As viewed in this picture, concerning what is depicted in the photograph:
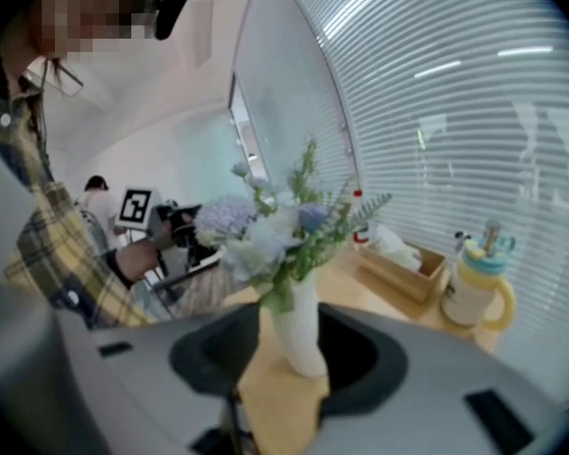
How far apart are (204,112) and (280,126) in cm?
181.9

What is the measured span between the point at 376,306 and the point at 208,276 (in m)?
2.531

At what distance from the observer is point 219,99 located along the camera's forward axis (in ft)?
6.043

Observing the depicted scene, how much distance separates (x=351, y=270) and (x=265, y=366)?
37.3 centimetres

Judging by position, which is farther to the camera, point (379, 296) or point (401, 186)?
point (401, 186)

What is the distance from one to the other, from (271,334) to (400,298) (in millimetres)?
337

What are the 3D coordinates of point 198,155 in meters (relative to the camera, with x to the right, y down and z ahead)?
(-1.225, -1.042, 1.924)

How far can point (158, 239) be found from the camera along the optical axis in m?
0.182

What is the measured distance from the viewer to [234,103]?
5.896 ft

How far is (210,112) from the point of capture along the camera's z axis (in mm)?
1846

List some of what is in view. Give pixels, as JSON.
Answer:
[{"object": "white vase", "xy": [301, 341]}]

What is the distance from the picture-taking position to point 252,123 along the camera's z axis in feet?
4.162

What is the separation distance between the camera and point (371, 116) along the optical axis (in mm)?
385

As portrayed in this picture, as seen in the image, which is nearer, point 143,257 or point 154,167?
point 143,257

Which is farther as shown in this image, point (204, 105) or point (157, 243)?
point (204, 105)

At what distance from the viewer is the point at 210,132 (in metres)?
1.910

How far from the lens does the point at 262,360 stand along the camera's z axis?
0.885 feet

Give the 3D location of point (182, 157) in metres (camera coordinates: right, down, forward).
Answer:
(-1.451, -1.009, 1.851)
